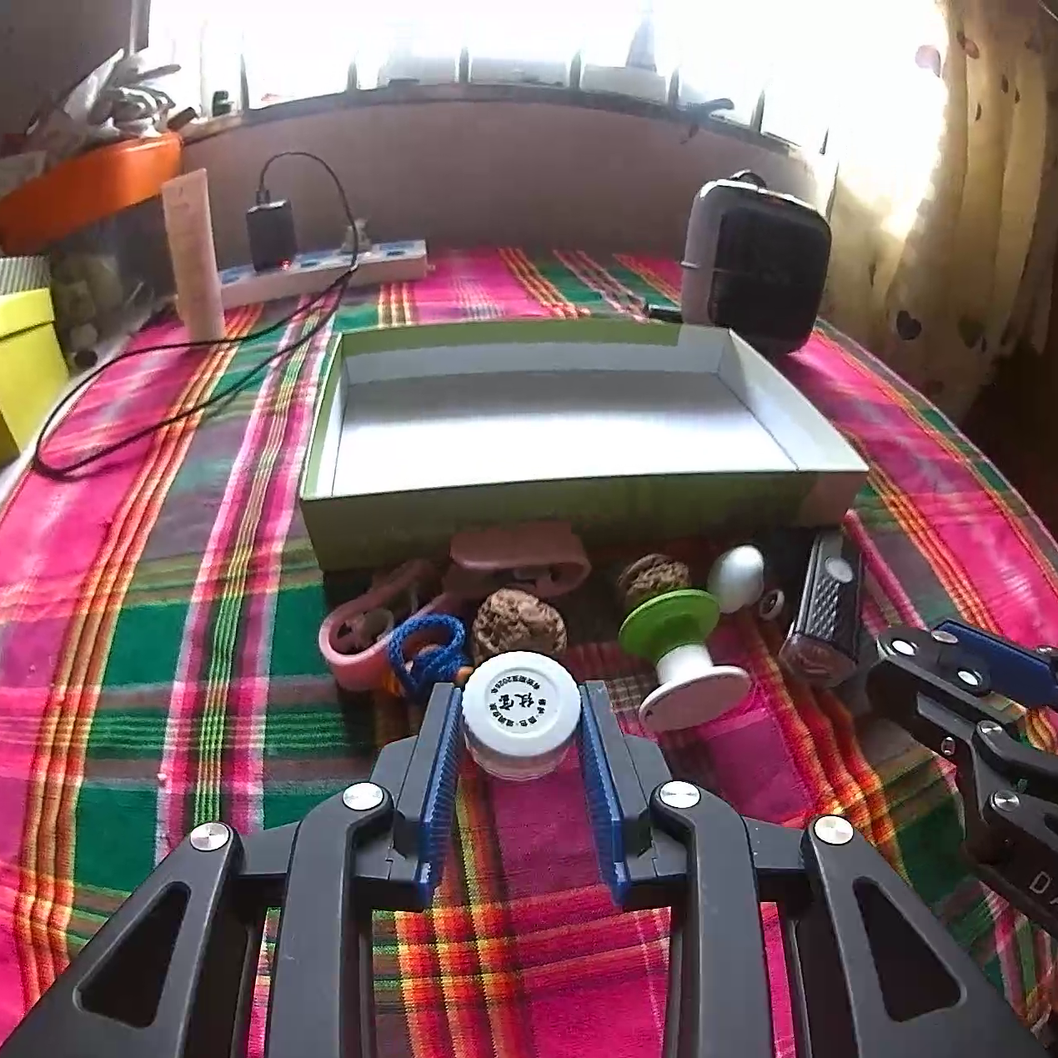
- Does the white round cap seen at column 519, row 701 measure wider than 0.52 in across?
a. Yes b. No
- a
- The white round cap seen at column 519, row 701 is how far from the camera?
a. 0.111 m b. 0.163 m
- a
